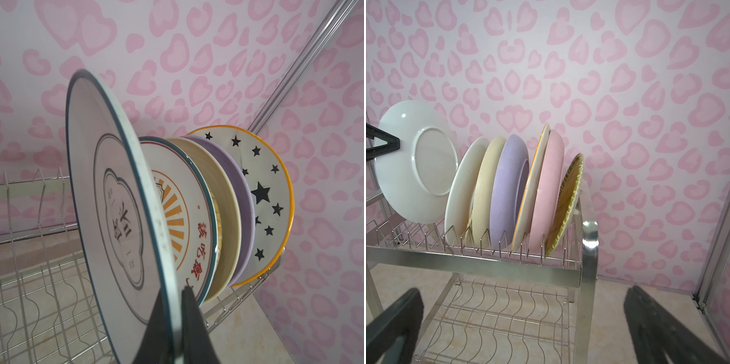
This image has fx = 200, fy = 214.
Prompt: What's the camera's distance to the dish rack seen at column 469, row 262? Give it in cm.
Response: 27 cm

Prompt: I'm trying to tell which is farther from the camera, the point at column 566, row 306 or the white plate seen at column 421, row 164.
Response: the point at column 566, row 306

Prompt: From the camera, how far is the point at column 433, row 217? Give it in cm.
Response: 32 cm

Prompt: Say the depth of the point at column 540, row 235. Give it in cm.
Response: 29 cm

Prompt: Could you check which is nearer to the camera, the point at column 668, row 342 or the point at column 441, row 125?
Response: the point at column 668, row 342

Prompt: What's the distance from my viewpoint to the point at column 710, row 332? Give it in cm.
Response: 59 cm

